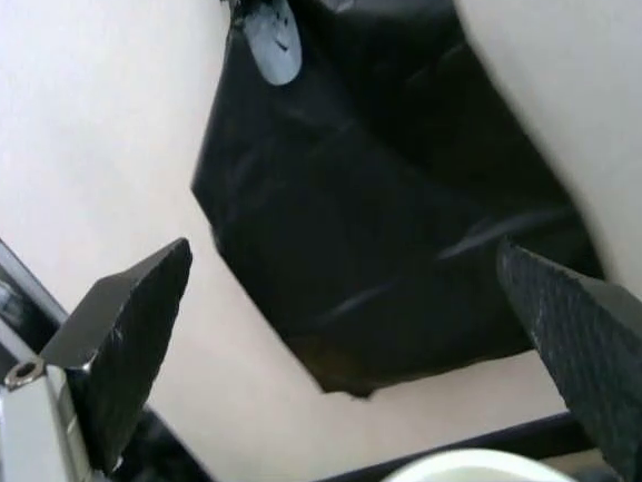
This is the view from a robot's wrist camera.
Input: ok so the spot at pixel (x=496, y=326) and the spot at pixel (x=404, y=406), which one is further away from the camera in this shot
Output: The spot at pixel (x=404, y=406)
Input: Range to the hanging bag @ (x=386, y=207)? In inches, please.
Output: 13.7 in
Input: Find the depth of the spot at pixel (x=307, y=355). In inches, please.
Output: 17.1 in
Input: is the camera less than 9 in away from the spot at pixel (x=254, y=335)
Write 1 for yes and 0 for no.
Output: 0
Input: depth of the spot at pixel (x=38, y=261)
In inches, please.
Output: 24.0 in
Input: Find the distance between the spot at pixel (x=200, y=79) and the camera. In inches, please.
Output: 16.0 in
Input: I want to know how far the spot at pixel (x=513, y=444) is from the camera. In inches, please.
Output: 20.2 in
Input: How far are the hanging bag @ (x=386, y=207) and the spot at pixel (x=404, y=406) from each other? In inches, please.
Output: 11.6 in
